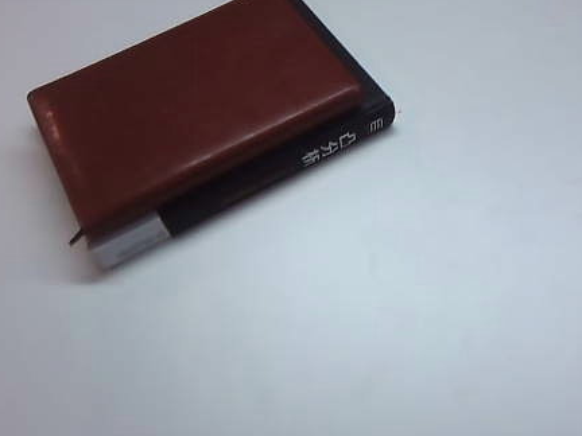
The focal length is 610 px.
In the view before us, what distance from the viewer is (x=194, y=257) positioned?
442 mm

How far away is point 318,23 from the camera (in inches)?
20.67

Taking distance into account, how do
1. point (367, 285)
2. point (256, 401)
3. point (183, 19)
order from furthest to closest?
point (183, 19), point (367, 285), point (256, 401)

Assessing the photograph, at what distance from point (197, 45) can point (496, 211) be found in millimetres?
265

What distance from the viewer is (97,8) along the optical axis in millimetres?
619

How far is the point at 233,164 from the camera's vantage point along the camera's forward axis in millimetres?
440

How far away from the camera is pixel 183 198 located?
1.446 feet

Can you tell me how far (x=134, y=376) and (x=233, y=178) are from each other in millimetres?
153

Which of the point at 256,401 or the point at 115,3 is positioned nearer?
the point at 256,401

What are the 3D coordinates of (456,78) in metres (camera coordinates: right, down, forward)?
(0.134, -0.113, 0.499)

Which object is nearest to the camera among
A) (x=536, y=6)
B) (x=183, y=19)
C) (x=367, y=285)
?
(x=367, y=285)

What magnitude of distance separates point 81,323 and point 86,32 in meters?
0.31

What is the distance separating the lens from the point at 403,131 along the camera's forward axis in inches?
18.80

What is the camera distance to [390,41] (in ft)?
1.75

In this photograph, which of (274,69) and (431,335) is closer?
(431,335)

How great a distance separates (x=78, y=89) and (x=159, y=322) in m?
0.20

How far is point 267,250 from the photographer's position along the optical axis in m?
0.44

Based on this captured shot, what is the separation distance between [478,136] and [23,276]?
35.4cm

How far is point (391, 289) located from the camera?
404mm

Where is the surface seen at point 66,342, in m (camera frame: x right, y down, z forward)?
(-0.152, 0.085, 0.420)

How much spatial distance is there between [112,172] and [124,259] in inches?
2.44

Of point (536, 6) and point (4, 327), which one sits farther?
point (536, 6)

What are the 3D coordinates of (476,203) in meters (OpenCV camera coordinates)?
(0.131, -0.010, 0.431)
